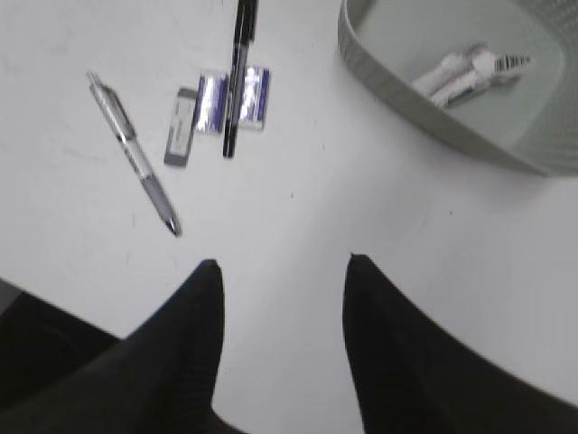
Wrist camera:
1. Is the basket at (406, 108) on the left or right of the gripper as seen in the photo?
Right.
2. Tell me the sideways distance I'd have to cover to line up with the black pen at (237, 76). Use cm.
Left: 3.3 centimetres.
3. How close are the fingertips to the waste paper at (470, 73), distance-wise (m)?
0.285 metres.
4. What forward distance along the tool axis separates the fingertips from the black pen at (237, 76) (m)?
0.250 metres.
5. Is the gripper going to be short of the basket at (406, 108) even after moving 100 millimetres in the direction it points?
Yes.
